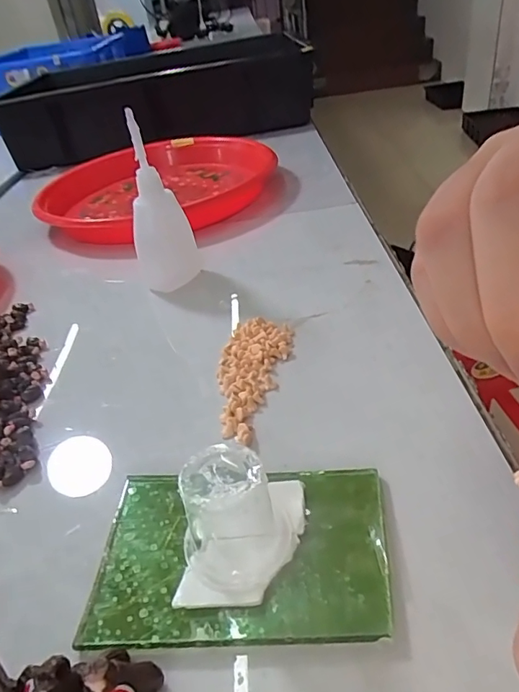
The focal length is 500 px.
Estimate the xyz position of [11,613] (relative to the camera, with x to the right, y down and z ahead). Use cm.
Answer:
(-8.9, 9.6, 17.8)

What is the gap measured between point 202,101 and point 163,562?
67.8 centimetres

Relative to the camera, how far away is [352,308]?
309mm

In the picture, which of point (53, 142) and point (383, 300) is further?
point (53, 142)

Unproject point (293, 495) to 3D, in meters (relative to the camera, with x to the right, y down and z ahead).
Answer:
(0.013, 0.058, 0.194)

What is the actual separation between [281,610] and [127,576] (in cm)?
5.7

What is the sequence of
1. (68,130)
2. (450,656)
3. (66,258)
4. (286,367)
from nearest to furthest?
1. (450,656)
2. (286,367)
3. (66,258)
4. (68,130)

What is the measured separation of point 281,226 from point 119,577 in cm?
32.0

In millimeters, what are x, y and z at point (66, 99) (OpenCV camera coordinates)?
(-245, -314, 634)

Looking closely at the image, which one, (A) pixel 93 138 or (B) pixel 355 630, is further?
(A) pixel 93 138

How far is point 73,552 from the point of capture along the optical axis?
196 mm

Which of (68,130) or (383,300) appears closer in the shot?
(383,300)

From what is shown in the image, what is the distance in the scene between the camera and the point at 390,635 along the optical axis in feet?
0.50

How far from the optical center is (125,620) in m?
0.16

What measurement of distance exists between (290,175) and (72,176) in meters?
0.24

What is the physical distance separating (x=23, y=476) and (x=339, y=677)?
0.16 metres

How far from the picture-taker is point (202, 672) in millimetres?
154

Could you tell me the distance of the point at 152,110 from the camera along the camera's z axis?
0.70 meters

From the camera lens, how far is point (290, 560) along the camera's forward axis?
0.566ft

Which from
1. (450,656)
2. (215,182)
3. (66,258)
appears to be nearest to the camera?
(450,656)

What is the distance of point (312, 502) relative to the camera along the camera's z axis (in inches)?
7.53

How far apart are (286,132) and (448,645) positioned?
25.23 inches

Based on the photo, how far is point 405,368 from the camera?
25.8cm
